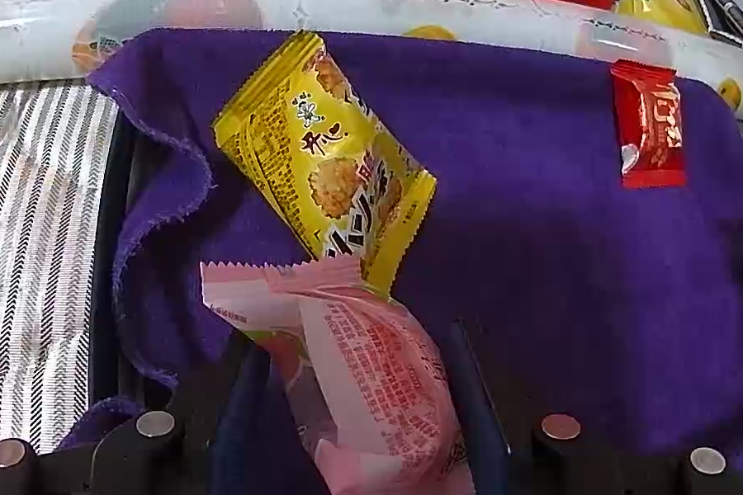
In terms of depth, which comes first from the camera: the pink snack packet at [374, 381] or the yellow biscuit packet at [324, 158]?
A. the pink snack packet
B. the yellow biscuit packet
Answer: A
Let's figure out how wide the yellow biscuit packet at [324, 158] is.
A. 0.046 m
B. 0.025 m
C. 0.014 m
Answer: A
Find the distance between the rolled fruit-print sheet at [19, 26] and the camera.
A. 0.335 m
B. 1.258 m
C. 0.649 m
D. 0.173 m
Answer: D
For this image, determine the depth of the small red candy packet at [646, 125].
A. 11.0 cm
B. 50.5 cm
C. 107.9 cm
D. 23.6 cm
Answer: D
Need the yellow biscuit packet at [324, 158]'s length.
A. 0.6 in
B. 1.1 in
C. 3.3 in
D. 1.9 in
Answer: C
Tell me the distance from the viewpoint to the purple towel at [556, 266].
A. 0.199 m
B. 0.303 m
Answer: A
